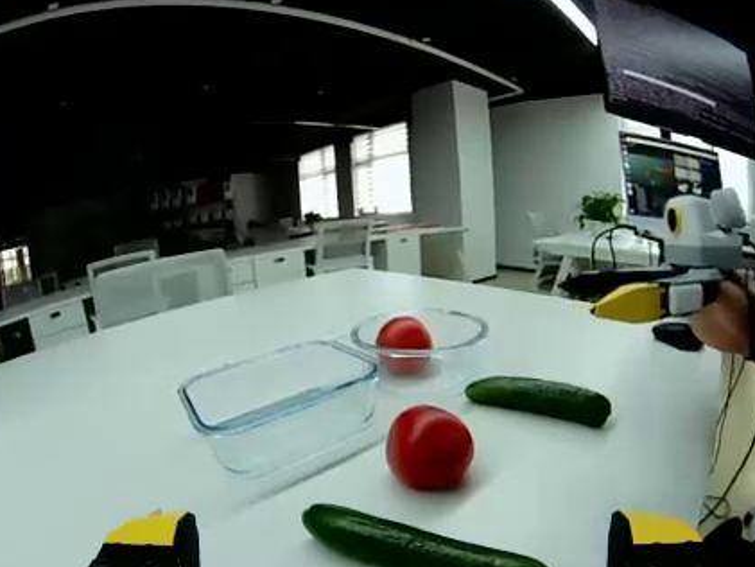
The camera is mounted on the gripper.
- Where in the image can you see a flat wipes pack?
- I can't spot any flat wipes pack.
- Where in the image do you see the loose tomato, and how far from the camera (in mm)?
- (x=429, y=449), 266 millimetres
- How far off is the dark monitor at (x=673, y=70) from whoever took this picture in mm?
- 556 millimetres.
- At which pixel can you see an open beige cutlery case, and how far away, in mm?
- This photo doesn't show any open beige cutlery case.
